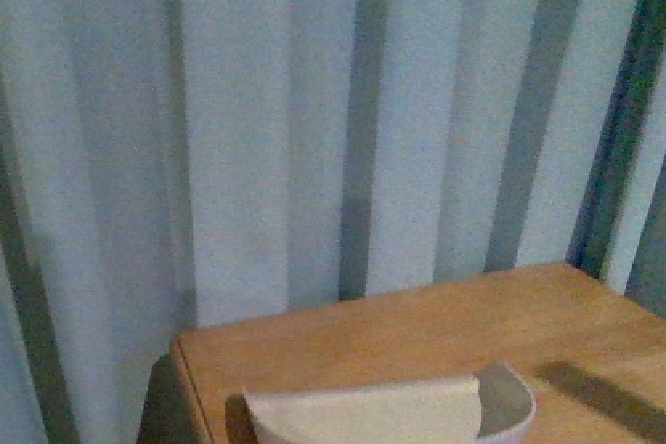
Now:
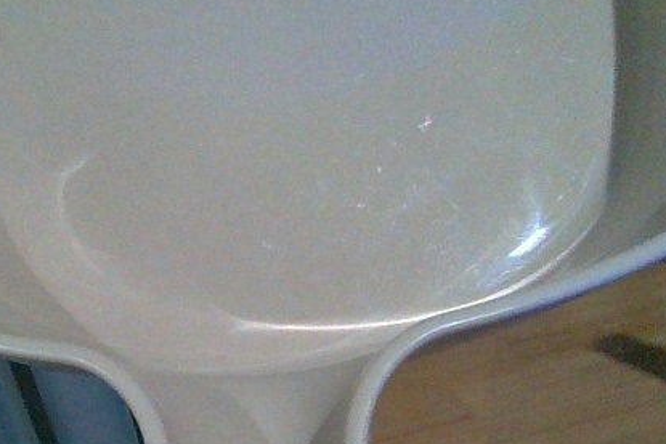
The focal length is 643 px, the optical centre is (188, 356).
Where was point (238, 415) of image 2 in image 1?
moved
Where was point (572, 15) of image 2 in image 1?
out of view
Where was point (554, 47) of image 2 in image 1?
out of view
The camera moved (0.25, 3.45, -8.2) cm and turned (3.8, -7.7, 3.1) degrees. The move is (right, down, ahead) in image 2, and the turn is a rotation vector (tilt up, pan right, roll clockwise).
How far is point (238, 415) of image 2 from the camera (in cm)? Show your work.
In image 1: it moved, so can't triangulate
Estimated depth ≈ 9.3 cm
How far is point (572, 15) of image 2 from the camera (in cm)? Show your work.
In image 1: out of view, so can't triangulate
Estimated depth ≈ 15.5 cm
